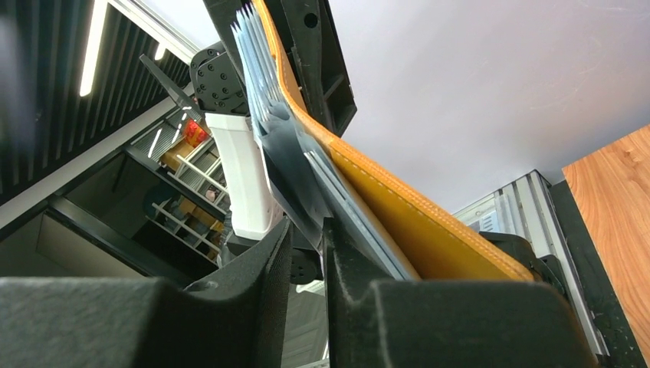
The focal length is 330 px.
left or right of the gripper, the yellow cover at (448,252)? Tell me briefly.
Going by the photo, right.

